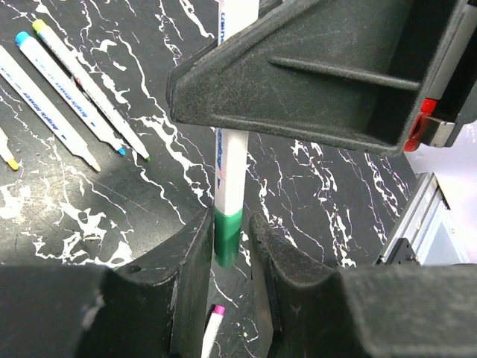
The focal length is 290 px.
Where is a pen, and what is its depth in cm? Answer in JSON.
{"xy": [12, 72], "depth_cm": 20.2}
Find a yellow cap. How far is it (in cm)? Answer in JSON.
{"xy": [39, 24], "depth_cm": 21.7}
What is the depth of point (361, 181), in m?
0.440
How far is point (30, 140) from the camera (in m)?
0.209
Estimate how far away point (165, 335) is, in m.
0.058
